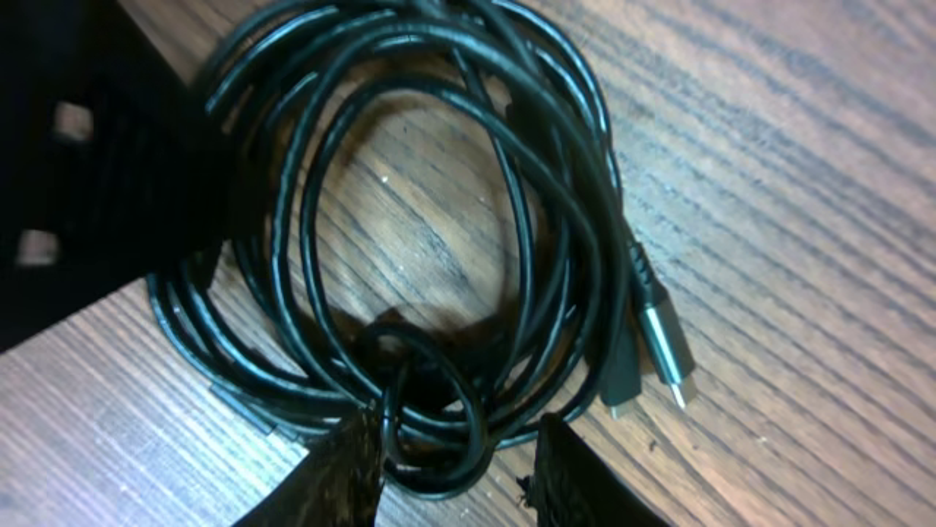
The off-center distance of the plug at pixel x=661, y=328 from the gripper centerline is 5 centimeters right.
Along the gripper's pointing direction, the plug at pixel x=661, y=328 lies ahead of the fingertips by 3 centimeters.
